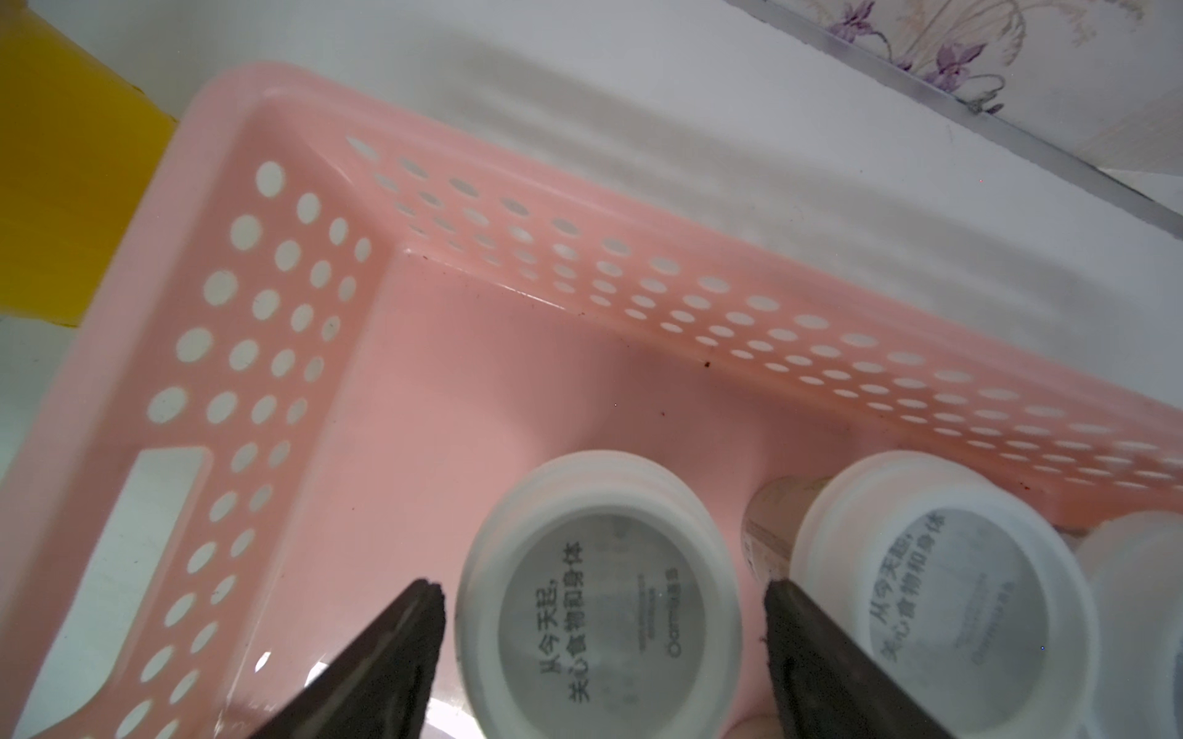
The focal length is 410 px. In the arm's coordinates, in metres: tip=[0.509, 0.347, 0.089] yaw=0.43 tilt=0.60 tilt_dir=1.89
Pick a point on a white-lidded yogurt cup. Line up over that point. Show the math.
White-lidded yogurt cup: at (595, 614)
Where the gripper would land: (592, 603)
Error right in the picture ~ 0.000 m
Error up in the picture ~ 0.000 m
Picture right, in the arm's axes = (cos(yaw), sin(yaw)) = (cos(0.43), sin(0.43)) = (0.909, 0.417)
Picture up, in the arm's axes = (-sin(yaw), cos(yaw)) = (-0.417, 0.909)
Move = error right * picture right + error up * picture up = 0.000 * (0.909, 0.417) + 0.000 * (-0.417, 0.909) = (0.000, 0.000) m
Goal = tip + move = (0.509, 0.347) + (0.000, 0.000) = (0.509, 0.347) m
Distance to move = sqrt(0.000**2 + 0.000**2) = 0.000 m
Already lined up (within 0.02 m)? 0.000 < 0.02, so yes
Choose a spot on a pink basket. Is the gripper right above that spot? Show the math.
Pink basket: at (268, 307)
Where the gripper would land: (592, 603)
Error right in the picture ~ -0.097 m
Error up in the picture ~ 0.071 m
Picture right, in the arm's axes = (cos(yaw), sin(yaw)) = (cos(0.43), sin(0.43)) = (0.909, 0.417)
Picture up, in the arm's axes = (-sin(yaw), cos(yaw)) = (-0.417, 0.909)
Move = error right * picture right + error up * picture up = -0.097 * (0.909, 0.417) + 0.071 * (-0.417, 0.909) = (-0.118, 0.024) m
Goal = tip + move = (0.509, 0.347) + (-0.118, 0.024) = (0.391, 0.371) m
Distance to move = sqrt((-0.118)**2 + 0.024**2) = 0.120 m
Lined up (within 0.02 m)? 0.120 >= 0.02, so no
